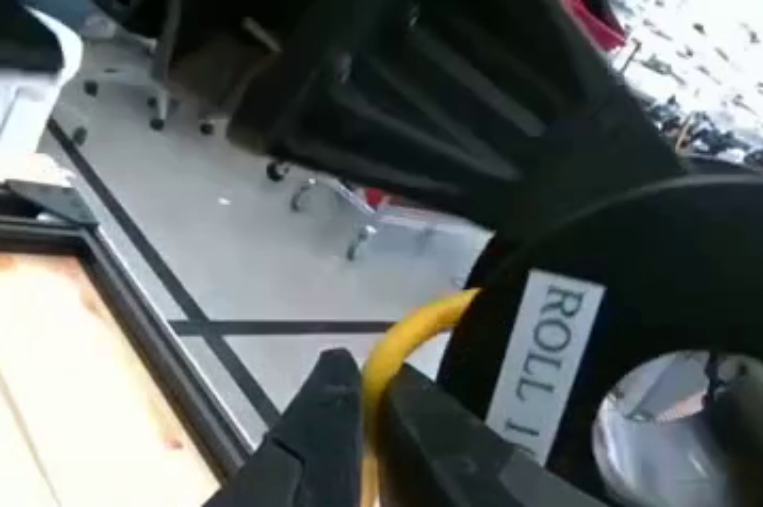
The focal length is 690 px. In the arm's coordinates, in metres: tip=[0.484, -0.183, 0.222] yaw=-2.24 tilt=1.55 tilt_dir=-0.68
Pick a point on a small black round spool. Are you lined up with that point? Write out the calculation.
Small black round spool: at (761, 271)
Where the gripper would land if it went straight down: (369, 385)
Error right in the image ≈ 0.032 m
Error up in the image ≈ -0.015 m, after correcting for the viewing angle (in raw pixels, the point is above the landing spot)
Image right, in the arm's axes = (cos(yaw), sin(yaw)) = (cos(-2.24), sin(-2.24)) = (-0.620, -0.784)
Image up, in the arm's axes = (-sin(yaw), cos(yaw)) = (0.784, -0.620)
Move = error right × image right + error up × image up = 0.032 × (-0.620, -0.784) + (-0.015) × (0.784, -0.620) = (-0.032, -0.016) m
Target = tip + move = (0.484, -0.183) + (-0.032, -0.016) = (0.452, -0.199) m
Length of the move = √((-0.032)² + (-0.016)²) = 0.036 m
Lined up (within 0.02 m)? 0.036 ≥ 0.02, so no
